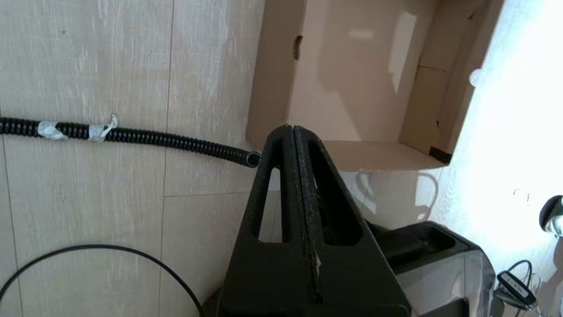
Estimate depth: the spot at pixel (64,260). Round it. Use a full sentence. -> The picture puts the spot at pixel (64,260) at a depth of 50 cm.
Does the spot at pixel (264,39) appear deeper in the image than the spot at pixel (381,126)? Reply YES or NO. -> NO
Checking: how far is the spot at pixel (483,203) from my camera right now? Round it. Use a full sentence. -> The spot at pixel (483,203) has a depth from the camera of 91 cm.
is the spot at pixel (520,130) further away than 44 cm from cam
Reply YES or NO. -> YES
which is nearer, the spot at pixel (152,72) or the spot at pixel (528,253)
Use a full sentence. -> Comparing the spot at pixel (152,72) and the spot at pixel (528,253), the smaller distance from the camera belongs to the spot at pixel (152,72).
